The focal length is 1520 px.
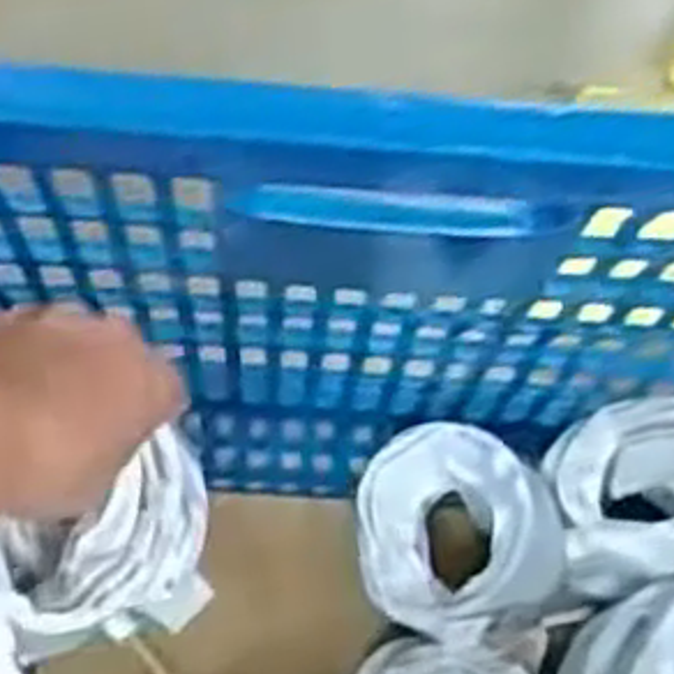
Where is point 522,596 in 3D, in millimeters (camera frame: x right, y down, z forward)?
(87, 121, 712)

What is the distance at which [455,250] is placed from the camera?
1.805 feet

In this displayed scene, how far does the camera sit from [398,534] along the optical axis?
2.389ft

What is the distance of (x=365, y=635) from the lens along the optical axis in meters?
0.80

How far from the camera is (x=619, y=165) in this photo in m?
0.46

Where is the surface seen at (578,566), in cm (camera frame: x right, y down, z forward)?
(11.8, 11.3, 75.0)

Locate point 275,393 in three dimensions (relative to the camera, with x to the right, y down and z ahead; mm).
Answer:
(-33, 31, 825)

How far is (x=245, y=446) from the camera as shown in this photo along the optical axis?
32.72 inches

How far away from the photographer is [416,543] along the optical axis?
2.397ft

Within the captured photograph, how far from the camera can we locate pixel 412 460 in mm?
739

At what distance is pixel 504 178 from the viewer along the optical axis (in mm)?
471

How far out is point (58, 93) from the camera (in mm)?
445

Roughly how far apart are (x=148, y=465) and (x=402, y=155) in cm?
17.6
